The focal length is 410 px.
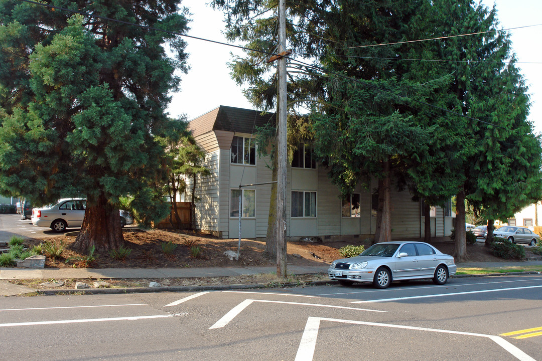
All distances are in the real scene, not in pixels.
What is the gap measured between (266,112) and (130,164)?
8.59 m

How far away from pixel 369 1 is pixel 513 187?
10.5 meters

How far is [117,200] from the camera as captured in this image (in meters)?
12.8

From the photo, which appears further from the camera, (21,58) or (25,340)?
(21,58)

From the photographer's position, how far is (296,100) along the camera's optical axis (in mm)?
16750

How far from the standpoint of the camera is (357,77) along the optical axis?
1917cm

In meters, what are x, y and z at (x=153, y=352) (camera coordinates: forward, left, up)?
(5.25, 1.52, -2.22)

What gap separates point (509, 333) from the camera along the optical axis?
6.71 metres

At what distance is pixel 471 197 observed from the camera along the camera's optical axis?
1948 centimetres

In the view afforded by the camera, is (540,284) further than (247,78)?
No

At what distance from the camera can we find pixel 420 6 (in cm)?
1798

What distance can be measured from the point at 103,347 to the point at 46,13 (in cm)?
1149

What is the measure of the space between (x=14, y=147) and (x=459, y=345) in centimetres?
1172

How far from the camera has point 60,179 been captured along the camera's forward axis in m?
12.3

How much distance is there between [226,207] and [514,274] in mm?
13458

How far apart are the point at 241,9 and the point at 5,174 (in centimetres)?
1106

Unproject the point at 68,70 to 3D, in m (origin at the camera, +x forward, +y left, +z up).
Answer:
(11.34, 5.65, 3.05)

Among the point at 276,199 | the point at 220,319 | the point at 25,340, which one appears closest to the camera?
the point at 25,340

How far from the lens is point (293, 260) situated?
17141mm

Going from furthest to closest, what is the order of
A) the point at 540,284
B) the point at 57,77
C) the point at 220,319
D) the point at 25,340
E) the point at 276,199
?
1. the point at 276,199
2. the point at 540,284
3. the point at 57,77
4. the point at 220,319
5. the point at 25,340

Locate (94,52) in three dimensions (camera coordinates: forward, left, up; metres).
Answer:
(12.17, 5.27, 3.82)

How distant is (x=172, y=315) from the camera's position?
24.5ft
